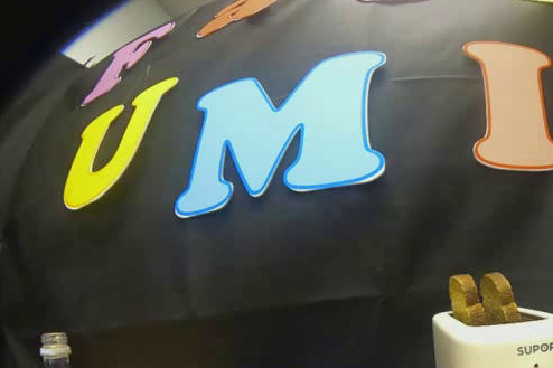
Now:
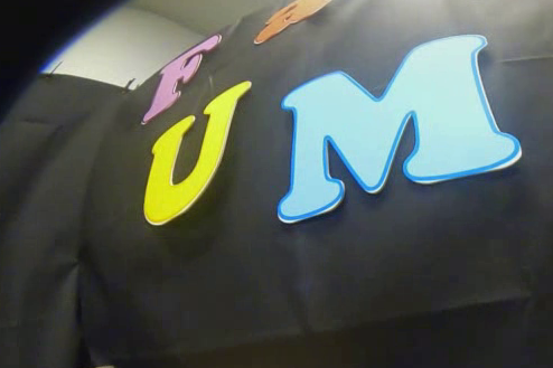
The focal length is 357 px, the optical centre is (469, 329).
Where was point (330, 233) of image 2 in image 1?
[217, 229]
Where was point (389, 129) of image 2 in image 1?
[279, 138]
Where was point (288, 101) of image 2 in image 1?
[202, 102]
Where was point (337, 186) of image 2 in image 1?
[227, 188]
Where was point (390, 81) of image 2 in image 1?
[291, 92]
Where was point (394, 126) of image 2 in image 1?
[284, 137]
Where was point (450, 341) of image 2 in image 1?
[307, 332]
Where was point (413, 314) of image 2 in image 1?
[278, 307]
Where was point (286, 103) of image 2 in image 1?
[200, 104]
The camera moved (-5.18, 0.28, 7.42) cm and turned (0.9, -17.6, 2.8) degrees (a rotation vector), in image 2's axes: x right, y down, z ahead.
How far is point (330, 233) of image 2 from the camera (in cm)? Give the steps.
Same point in image 1: (217, 229)
Lens distortion: too large to triangulate
Depth by eye ≈ 44.6 cm
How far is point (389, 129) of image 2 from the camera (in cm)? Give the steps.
Same point in image 1: (279, 138)
Lens distortion: too large to triangulate
Depth by eye ≈ 41.8 cm
